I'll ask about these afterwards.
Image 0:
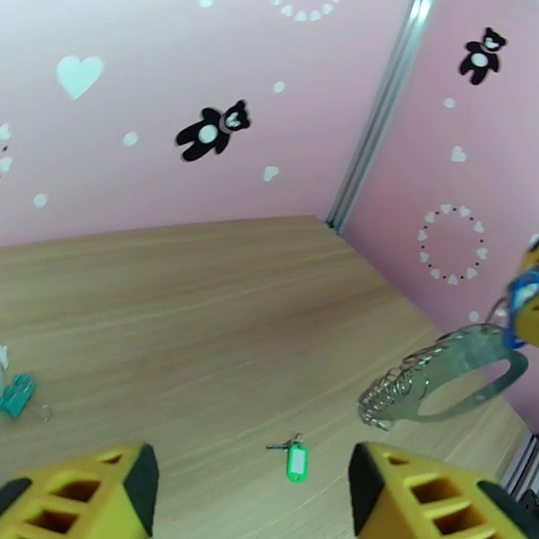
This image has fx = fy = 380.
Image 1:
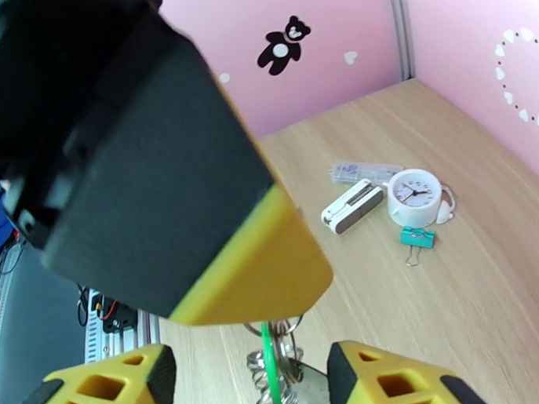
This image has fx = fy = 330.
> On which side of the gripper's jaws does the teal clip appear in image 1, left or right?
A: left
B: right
B
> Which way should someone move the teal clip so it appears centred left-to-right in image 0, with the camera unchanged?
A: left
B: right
B
